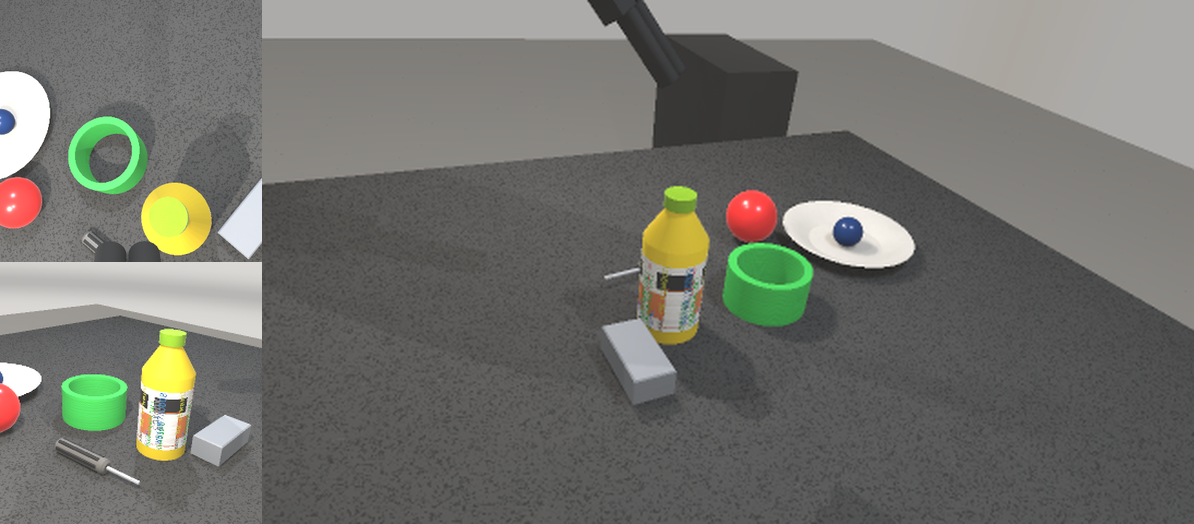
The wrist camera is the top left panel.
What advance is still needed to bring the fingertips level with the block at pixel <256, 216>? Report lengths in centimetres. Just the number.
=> 17.0
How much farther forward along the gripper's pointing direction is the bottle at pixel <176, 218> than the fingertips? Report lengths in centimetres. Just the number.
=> 8.8
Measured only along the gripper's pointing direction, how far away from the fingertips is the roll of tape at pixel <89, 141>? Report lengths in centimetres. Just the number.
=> 28.1
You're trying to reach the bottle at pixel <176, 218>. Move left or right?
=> right
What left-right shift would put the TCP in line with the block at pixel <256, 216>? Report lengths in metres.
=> right: 0.141
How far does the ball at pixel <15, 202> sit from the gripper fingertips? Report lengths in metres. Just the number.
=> 0.278
